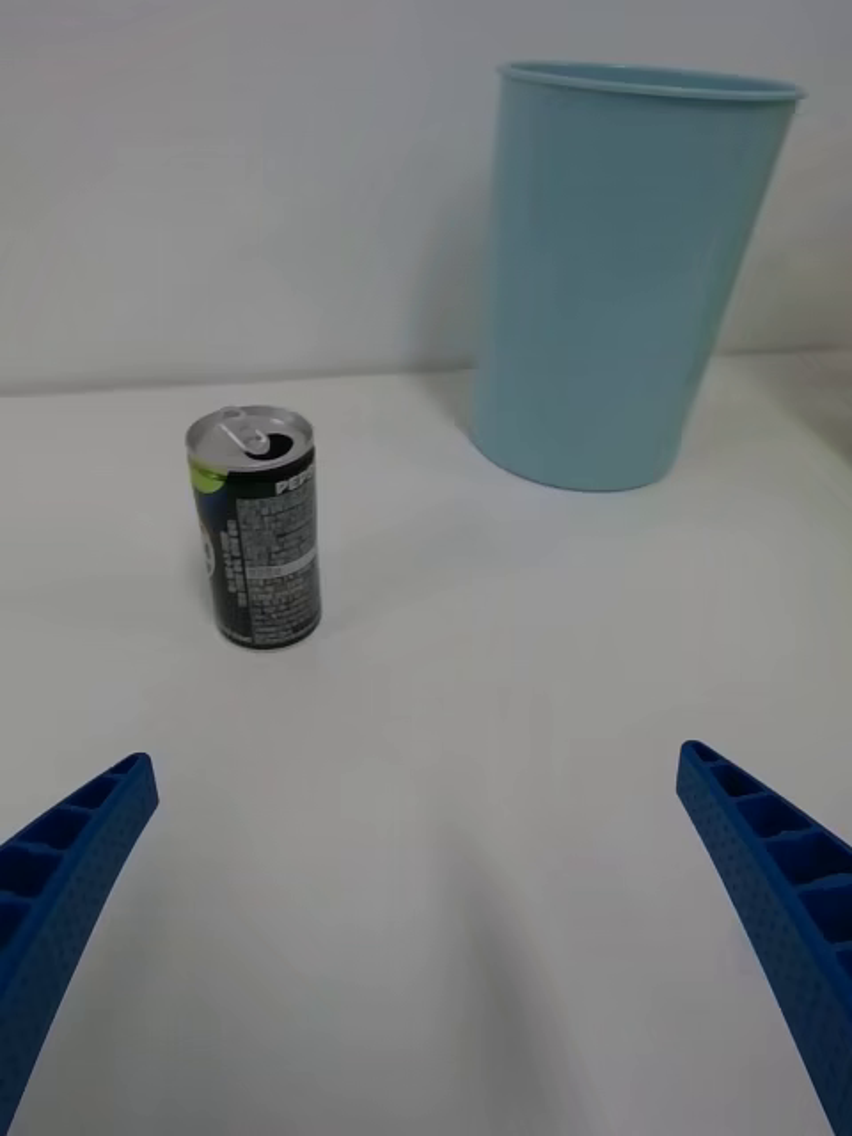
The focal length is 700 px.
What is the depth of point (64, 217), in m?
0.46
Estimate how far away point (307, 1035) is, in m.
0.20
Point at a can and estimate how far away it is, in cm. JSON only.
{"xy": [627, 267], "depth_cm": 37.4}
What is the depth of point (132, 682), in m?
0.31
